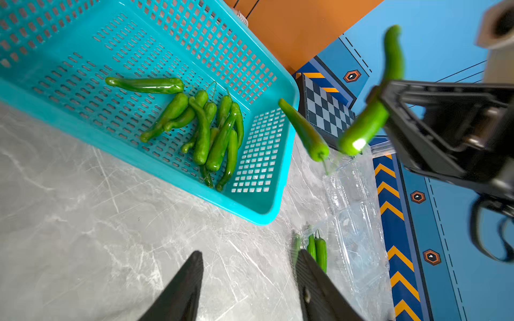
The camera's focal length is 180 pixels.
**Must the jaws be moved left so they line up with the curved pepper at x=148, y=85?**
yes

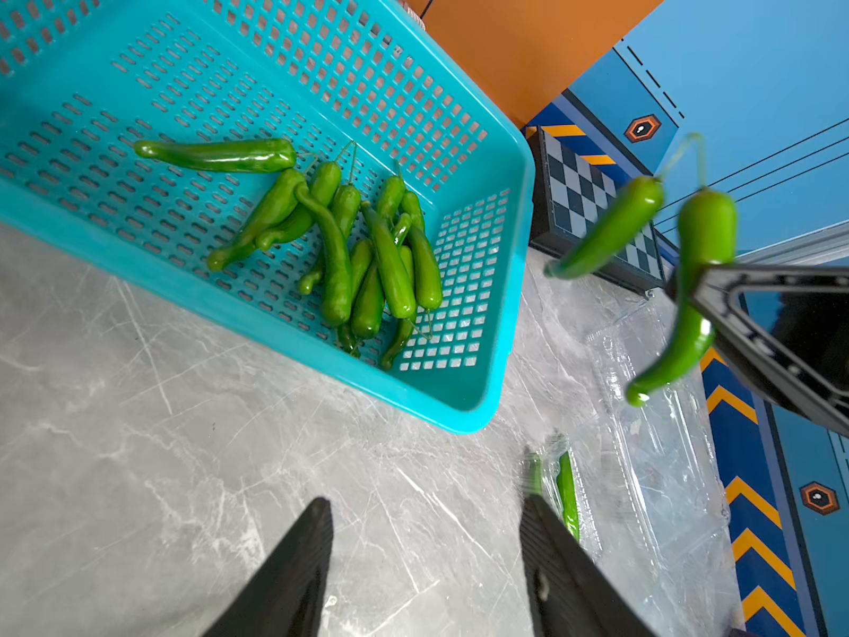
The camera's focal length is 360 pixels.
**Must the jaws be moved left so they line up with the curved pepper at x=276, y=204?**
yes

